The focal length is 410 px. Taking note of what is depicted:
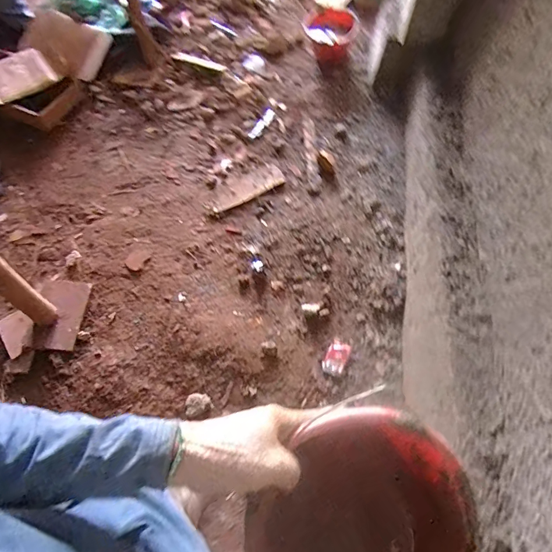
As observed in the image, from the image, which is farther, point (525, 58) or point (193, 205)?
point (193, 205)

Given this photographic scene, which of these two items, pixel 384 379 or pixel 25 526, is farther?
pixel 384 379

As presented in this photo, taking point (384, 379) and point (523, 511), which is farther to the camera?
point (384, 379)

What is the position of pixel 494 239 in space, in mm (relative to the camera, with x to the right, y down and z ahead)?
(595, -101, 1113)

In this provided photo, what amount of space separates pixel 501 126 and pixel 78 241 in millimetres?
1472

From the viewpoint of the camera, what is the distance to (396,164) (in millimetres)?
1729

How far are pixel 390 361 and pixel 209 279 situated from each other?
0.702m

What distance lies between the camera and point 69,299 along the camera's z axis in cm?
144.0

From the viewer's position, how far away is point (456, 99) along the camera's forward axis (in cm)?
139.7

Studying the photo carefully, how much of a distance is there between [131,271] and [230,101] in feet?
3.117

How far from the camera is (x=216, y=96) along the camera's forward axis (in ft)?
6.284

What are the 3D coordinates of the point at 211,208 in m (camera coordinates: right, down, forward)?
(-0.261, -0.275, 1.656)

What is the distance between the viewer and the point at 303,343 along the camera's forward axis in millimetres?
1425

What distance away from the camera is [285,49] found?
2145mm

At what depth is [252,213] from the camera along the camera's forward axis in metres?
1.650

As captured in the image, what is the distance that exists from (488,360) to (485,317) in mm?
116

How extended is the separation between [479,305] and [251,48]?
69.49 inches

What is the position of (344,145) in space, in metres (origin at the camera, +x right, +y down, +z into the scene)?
(0.302, -0.576, 1.797)

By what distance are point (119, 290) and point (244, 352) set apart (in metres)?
0.509

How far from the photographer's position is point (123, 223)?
1.583m

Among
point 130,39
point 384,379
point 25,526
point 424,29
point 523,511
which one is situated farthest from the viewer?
point 130,39

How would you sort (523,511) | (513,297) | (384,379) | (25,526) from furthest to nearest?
(384,379) > (513,297) > (523,511) > (25,526)

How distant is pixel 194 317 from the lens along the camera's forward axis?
1422mm
